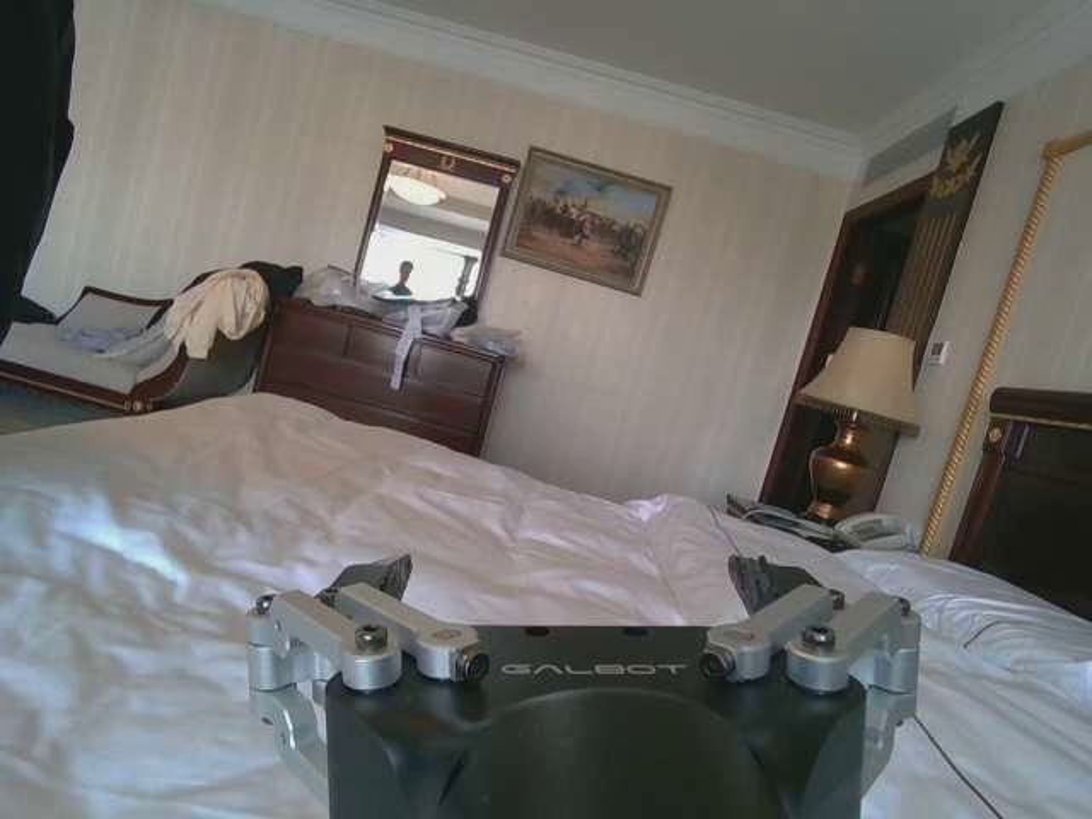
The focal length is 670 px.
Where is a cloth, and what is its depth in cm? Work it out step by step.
Position in the image: (229, 302)
Edge pixels: (171, 340), (264, 282)
Apparent size = sqrt((264 - 171)^2 + (340 - 282)^2) = 110 px
Physical size: about 48.4 cm
Depth = focal length * physical size / apparent size = 670 * 48.4 / 110 = 294.8 cm
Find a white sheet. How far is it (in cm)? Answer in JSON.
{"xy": [145, 528], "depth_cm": 77.8}
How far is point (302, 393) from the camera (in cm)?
330.7
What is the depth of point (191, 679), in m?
0.537
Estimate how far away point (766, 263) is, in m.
3.716
